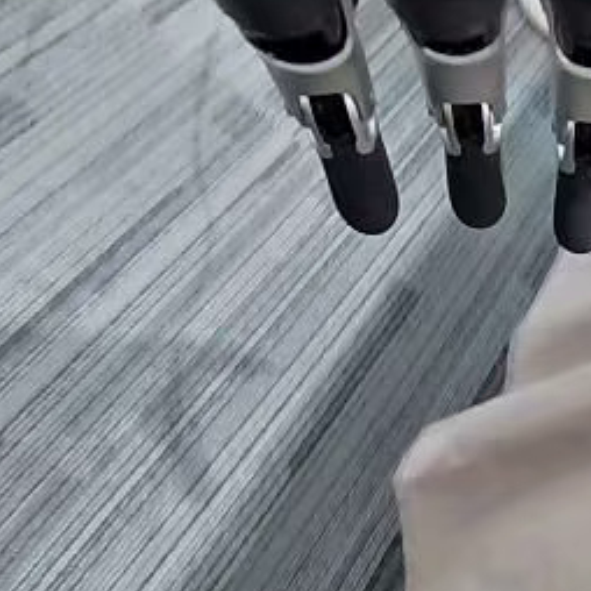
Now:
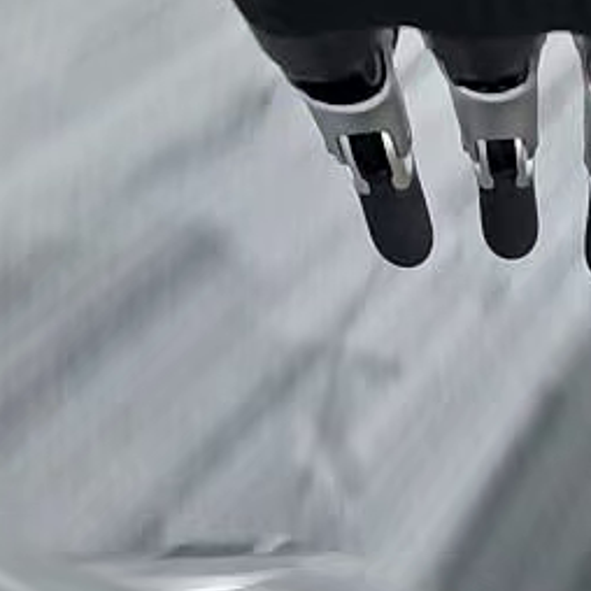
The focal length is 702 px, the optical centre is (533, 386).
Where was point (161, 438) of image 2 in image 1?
out of view
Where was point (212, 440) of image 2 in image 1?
[9, 334]
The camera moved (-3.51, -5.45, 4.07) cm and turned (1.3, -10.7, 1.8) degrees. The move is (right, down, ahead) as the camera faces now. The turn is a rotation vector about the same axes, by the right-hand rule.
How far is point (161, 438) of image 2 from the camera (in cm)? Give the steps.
Match in image 1: out of view, so can't triangulate
Estimated depth: about 50.5 cm
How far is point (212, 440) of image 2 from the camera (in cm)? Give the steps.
Match in image 1: (9, 334)
Lens distortion: small
Corrected for the turn = (9, 334) rotated by (-1.3, 10.7, -1.8) degrees = (189, 368)
Disparity in y = 368 - 440 = -72 px
Pixels from centre = 368 - 386 = -18 px
Depth = (focal length * move down - pixels from centre * move ahead) / disparity = (702 * (-5.45) - (-18) * 4.07) / (-72) = (-3825.9 - (-73.26)) / (-72) = -3752.64 / (-72) = 52.1 cm
